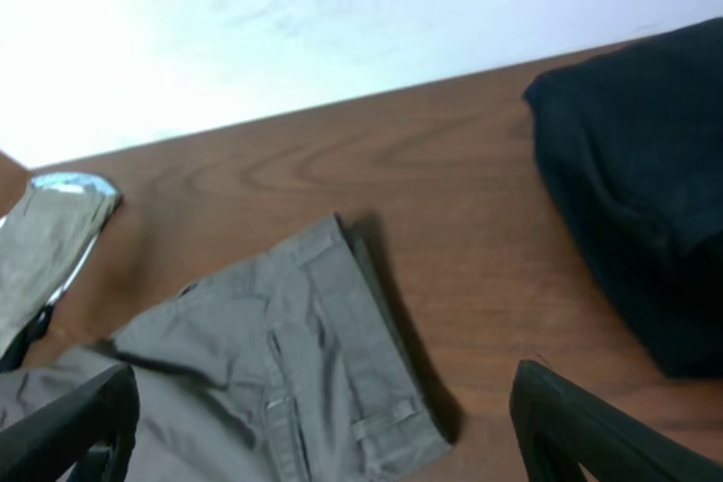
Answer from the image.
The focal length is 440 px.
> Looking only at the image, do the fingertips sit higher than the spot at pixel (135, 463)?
yes
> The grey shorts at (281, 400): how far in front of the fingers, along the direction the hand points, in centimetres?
19.8 cm
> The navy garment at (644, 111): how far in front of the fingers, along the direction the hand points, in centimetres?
22.0 cm
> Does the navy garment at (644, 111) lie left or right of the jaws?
right
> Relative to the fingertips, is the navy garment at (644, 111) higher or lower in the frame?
higher
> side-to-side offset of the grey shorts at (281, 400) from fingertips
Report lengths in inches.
1.3 in left
